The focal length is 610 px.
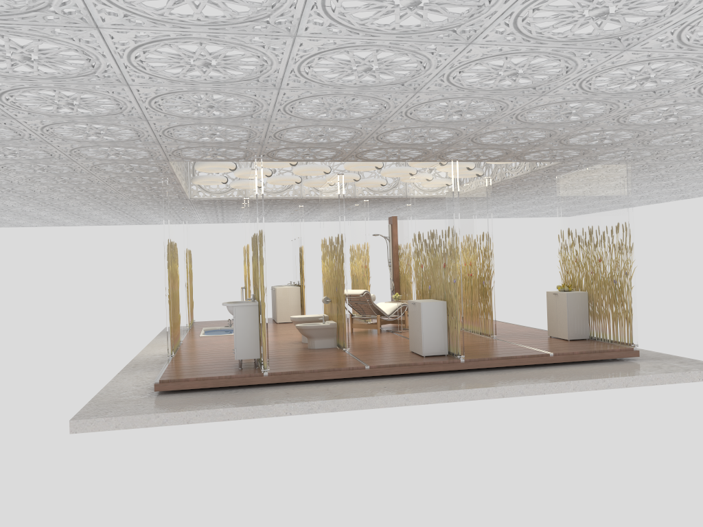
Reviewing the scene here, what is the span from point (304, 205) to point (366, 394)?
9269 millimetres

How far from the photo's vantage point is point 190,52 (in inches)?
169

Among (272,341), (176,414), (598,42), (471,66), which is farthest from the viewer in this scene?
(272,341)

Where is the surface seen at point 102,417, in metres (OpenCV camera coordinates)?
(-2.46, 1.52, 6.02)

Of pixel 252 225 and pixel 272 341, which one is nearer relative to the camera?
pixel 252 225

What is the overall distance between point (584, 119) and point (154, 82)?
4590mm

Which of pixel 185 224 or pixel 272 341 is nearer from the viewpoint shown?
pixel 272 341

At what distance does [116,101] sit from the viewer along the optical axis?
5.45 metres

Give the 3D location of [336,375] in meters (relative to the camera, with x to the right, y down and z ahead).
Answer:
(-0.18, 1.37, 7.41)

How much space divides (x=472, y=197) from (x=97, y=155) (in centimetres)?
587

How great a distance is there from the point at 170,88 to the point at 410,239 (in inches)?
374

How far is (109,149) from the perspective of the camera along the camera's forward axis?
24.9 ft

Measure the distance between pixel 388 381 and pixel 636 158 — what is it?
18.3ft

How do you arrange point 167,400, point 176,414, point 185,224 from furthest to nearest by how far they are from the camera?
point 185,224 → point 167,400 → point 176,414

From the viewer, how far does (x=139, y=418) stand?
6.07m

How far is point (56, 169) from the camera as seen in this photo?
29.2ft

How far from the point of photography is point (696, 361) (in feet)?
26.3

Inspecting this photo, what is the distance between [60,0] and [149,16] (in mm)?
481

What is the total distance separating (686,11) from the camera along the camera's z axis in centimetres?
384

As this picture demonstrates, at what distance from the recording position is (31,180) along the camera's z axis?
987 centimetres

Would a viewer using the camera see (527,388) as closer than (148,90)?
No

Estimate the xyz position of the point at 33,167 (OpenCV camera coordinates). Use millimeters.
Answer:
(-4519, -1363, 8665)

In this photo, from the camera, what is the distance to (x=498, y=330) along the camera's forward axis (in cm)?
1086
